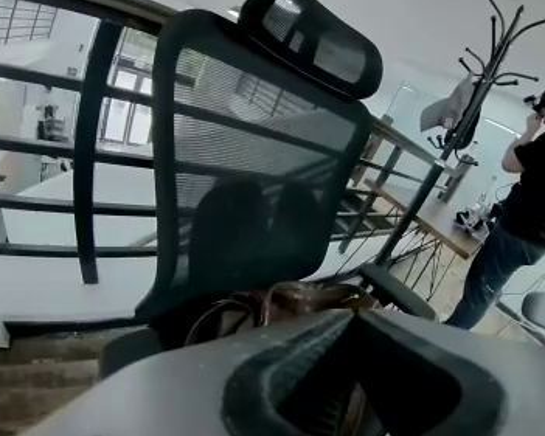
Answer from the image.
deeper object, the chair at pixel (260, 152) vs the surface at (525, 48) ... the surface at (525, 48)
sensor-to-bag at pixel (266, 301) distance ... 43.6 cm
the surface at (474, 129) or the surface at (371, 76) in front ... the surface at (371, 76)
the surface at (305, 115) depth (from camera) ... 46.1 cm
